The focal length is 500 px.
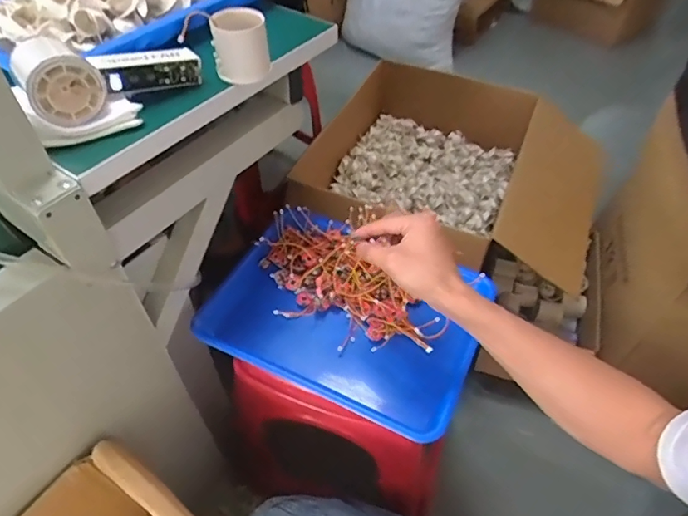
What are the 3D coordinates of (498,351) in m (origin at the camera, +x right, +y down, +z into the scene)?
(0.153, 0.092, 0.484)

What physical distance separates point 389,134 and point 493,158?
0.928 feet

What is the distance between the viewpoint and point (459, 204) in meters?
1.155

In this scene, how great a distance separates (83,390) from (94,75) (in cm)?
34.1

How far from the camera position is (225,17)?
0.479 m

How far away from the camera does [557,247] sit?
156.2cm

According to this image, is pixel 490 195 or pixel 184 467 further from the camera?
pixel 490 195

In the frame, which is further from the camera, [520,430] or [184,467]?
[520,430]

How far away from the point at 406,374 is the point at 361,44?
6.134ft

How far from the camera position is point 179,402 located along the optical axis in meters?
0.679

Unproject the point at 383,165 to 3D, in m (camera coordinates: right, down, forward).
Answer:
(0.102, -0.237, 1.274)

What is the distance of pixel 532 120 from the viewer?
1249 millimetres

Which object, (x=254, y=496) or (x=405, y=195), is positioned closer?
(x=254, y=496)

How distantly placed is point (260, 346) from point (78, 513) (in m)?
0.351

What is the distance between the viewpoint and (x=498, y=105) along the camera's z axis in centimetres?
129.6

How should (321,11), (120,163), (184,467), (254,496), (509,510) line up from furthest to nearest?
(321,11) → (509,510) → (254,496) → (184,467) → (120,163)

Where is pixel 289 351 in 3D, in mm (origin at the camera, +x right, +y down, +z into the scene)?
(-69, 118, 629)

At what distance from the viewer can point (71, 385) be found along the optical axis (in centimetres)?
54.8

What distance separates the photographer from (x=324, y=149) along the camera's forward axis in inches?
53.40

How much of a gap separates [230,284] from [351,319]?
0.536 ft

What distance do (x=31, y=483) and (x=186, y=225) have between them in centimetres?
33.3

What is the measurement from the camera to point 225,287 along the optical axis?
64.7 cm

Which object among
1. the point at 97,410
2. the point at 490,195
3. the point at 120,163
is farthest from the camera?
the point at 490,195
